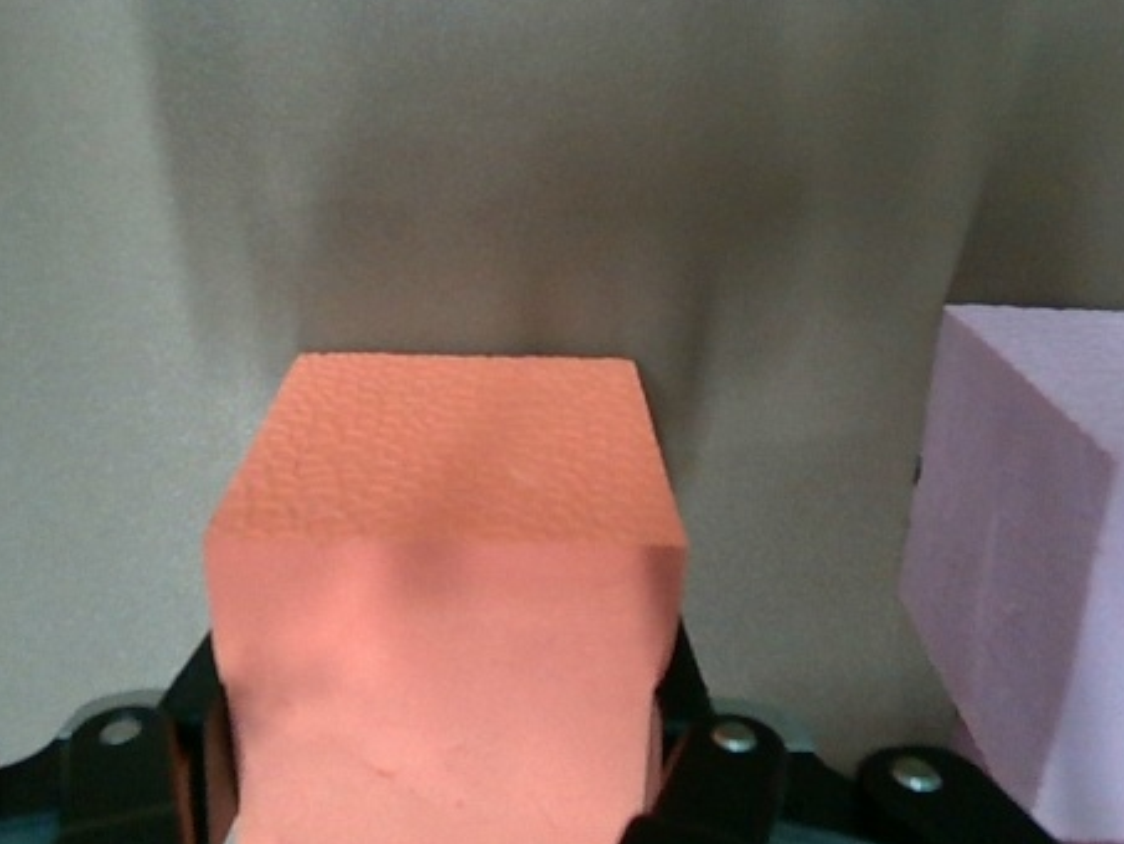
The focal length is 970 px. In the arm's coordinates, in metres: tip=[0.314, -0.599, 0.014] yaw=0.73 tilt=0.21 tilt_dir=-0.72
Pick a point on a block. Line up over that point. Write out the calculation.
Block: at (442, 547)
Where the gripper would land: (453, 674)
Offset right in the image ~ 0.002 m
Offset up in the image ~ 0.047 m
Image right, in the arm's axes = (cos(yaw), sin(yaw)) = (cos(0.73), sin(0.73)) = (0.745, 0.667)
Image up, in the arm's axes = (-sin(yaw), cos(yaw)) = (-0.667, 0.745)
Move = offset right * image right + offset up * image up = 0.002 * (0.745, 0.667) + 0.047 * (-0.667, 0.745) = (-0.030, 0.036) m
Target = tip + move = (0.314, -0.599) + (-0.030, 0.036) = (0.284, -0.563) m
Distance to move = sqrt((-0.030)**2 + 0.036**2) = 0.047 m
Lined up already (within 0.02 m)? 0.047 >= 0.02, so no
